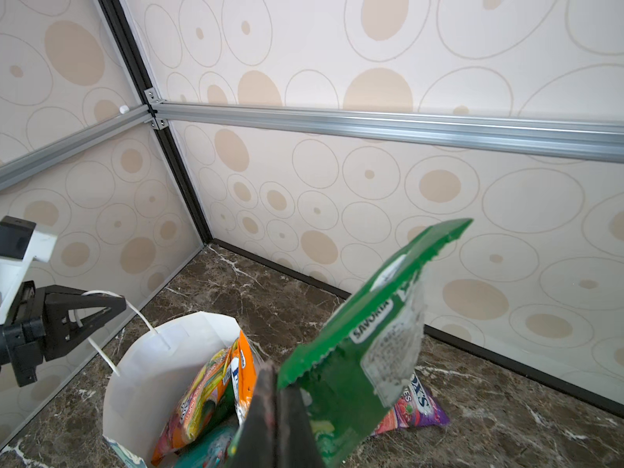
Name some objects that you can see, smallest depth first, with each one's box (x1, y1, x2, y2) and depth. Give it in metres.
- orange snack bag: [151, 346, 233, 466]; 0.313 m
- orange snack bag: [229, 332, 262, 424]; 0.351 m
- purple candy bag: [372, 373, 449, 436]; 0.463 m

